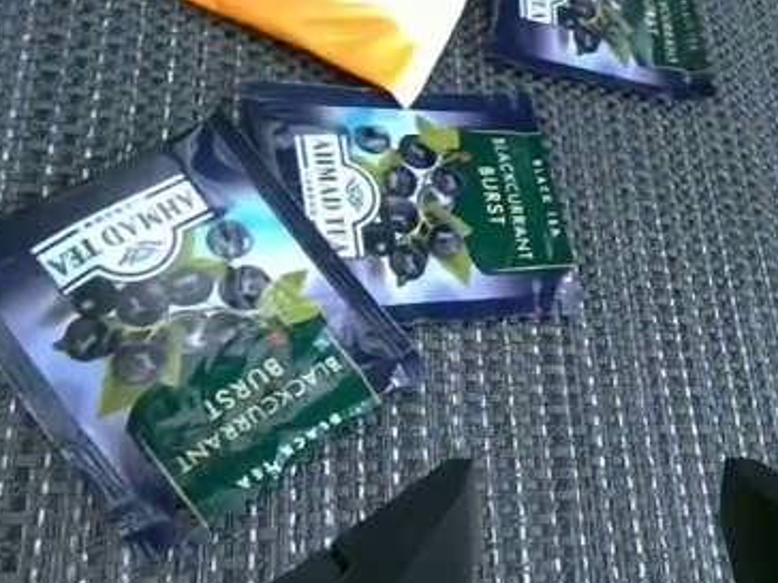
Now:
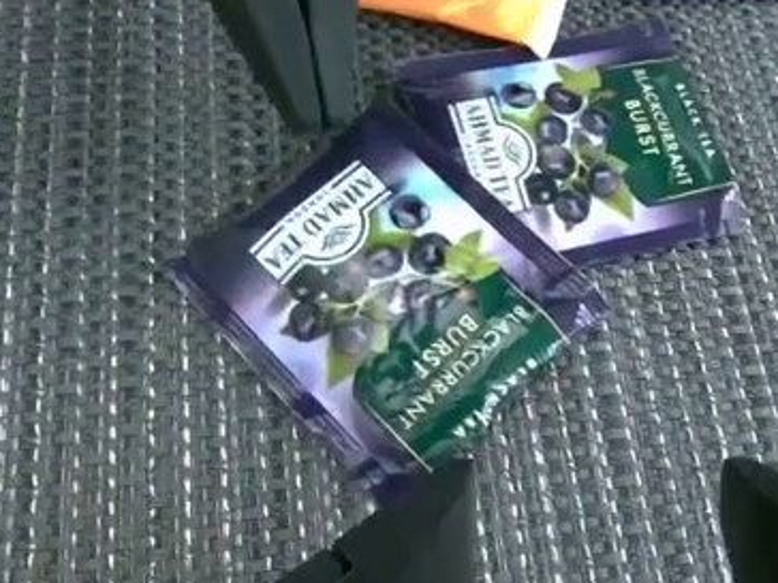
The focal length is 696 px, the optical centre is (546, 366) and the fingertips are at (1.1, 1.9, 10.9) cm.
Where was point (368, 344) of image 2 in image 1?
[156, 375]
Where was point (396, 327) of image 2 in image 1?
[191, 361]
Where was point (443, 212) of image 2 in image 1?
[267, 245]
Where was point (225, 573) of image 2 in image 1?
out of view
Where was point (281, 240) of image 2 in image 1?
[72, 244]
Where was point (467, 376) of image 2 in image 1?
[261, 424]
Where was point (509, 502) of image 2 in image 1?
[287, 564]
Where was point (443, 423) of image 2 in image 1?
[226, 471]
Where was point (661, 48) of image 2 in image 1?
[525, 122]
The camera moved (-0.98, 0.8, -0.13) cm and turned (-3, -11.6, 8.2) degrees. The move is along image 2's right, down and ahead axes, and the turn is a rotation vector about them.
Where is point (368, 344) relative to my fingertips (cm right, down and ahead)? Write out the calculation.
Same point in image 1: (156, 375)
Lens distortion: too large to triangulate
Depth ≈ 15.7 cm
Right of the camera = (x - centre x) * depth / focal length = (368 - 546) * 15.7 / 696 = -4.0 cm
Down from the camera = (y - centre y) * depth / focal length = (344 - 366) * 15.7 / 696 = -0.5 cm
Offset = (right, down, depth) - fingertips = (-4.0, -0.5, 15.7) - (1.1, 1.9, 10.9) = (-5.1, -2.4, 4.8) cm
Between the fingers? no
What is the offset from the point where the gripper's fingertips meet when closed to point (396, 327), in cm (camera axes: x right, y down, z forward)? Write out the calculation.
Same point in image 1: (191, 361)
Lens distortion: small
With the camera's turn undone = (191, 361) rotated by (3, 11.6, -8.2) degrees = (354, 364)
Shift in x = 354 - 396 = -42 px
Pixels from centre = 354 - 546 = -192 px
Depth = (focal length * move right - pixels from centre * move ahead) / shift = (696 * (-0.98) - (-192) * (-0.13)) / (-42) = (-682.08 - 24.96) / (-42) = -707.04 / (-42) = 16.8 cm
Right of the camera = (x - centre x) * depth / focal length = (396 - 546) * 16.8 / 696 = -3.6 cm
Down from the camera = (y - centre y) * depth / focal length = (327 - 366) * 16.8 / 696 = -0.9 cm
Offset = (right, down, depth) - fingertips = (-3.6, -0.9, 16.8) - (1.1, 1.9, 10.9) = (-4.7, -2.8, 5.9) cm
Between the fingers? no
